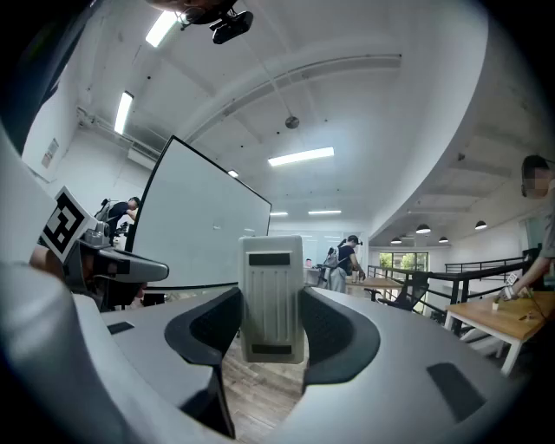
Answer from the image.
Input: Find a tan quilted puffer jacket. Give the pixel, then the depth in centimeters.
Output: I'd need a view that shows the tan quilted puffer jacket, and this one doesn't.
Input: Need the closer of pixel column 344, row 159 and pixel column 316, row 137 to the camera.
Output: Pixel column 316, row 137.
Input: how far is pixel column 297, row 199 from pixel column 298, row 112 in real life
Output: 407 cm.
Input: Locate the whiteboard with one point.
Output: column 195, row 230
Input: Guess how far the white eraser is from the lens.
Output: 10 cm.
